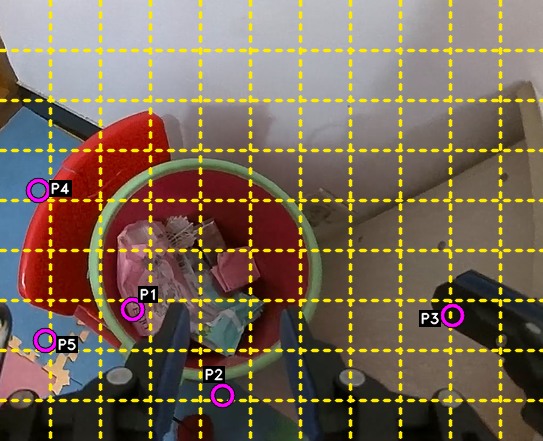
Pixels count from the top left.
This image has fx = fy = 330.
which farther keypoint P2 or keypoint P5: Keypoint P2
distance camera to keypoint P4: 673mm
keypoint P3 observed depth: 121mm
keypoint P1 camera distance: 335mm
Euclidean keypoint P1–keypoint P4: 567mm
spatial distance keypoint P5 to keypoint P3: 807mm
